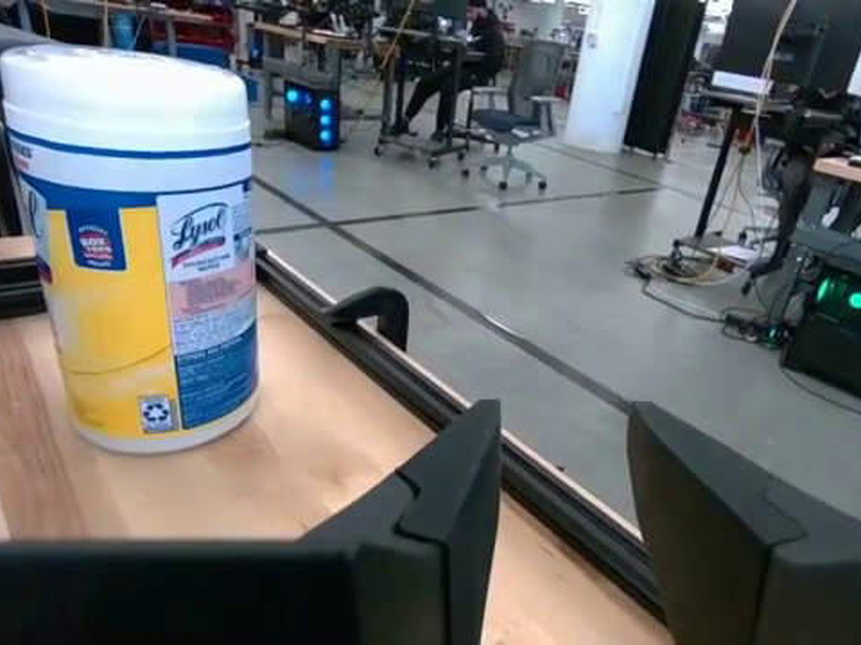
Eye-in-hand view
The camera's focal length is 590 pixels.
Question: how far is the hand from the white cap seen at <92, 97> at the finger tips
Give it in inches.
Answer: 10.7

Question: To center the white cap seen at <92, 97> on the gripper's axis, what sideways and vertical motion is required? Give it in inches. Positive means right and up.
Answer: [-7.7, 2.4]

